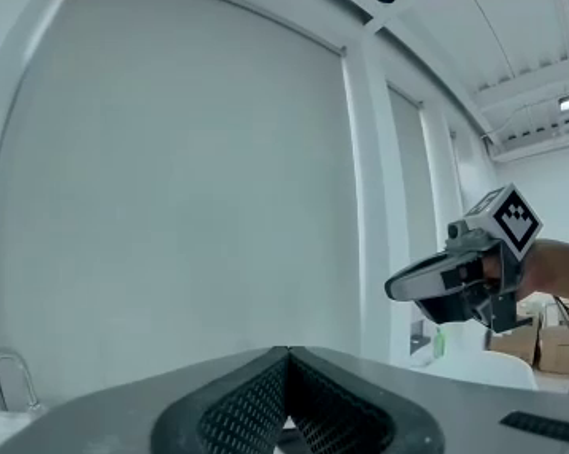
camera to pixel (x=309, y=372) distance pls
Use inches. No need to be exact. Estimated at 4 inches.
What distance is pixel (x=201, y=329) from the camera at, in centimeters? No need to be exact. 79 centimeters or so.
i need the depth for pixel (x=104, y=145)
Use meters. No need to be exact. 0.68 meters, roughly.
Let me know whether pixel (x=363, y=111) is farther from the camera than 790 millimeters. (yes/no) Yes
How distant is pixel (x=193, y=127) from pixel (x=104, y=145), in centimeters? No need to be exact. My estimate is 33 centimeters.
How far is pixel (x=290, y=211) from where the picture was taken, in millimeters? I'd say 1064 millimeters.
